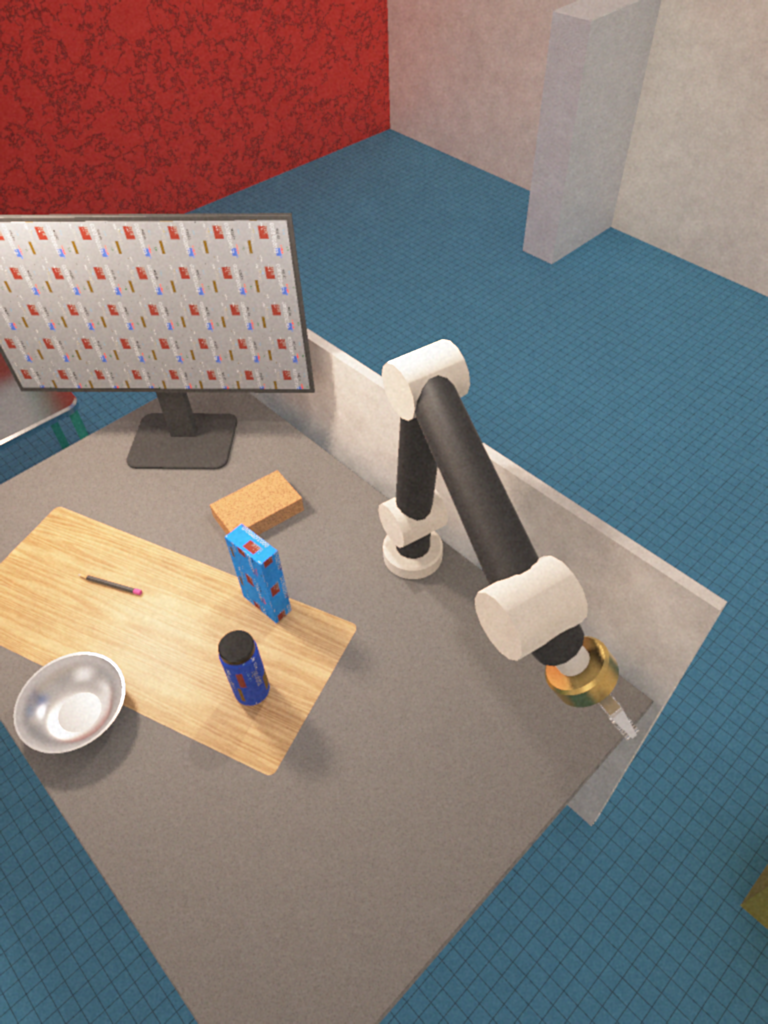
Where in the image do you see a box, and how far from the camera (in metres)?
(258, 505), 1.438 metres

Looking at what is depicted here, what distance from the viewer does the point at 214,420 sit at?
5.391 ft

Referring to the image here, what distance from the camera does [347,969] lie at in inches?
37.87

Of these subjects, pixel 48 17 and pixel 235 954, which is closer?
pixel 235 954

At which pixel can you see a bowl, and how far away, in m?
(69,703), 1.214 m

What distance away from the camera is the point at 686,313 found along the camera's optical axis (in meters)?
3.062

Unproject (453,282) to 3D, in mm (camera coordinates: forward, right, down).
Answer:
(3261, 310, -1025)

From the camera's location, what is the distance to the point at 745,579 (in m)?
2.197

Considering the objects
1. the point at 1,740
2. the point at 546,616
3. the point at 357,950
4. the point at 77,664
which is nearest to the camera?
the point at 546,616

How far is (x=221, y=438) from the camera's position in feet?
5.265

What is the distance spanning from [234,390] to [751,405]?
205.0cm

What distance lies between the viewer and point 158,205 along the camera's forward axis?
11.858ft

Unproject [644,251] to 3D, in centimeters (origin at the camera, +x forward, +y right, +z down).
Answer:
(337.9, 120.5, -120.5)

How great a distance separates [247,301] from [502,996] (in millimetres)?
1504

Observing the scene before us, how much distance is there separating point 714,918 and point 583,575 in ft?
3.217

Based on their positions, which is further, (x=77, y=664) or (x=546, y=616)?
(x=77, y=664)

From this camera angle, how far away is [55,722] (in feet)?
3.913

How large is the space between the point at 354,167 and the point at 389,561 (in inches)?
130.77

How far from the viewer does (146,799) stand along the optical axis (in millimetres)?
1113
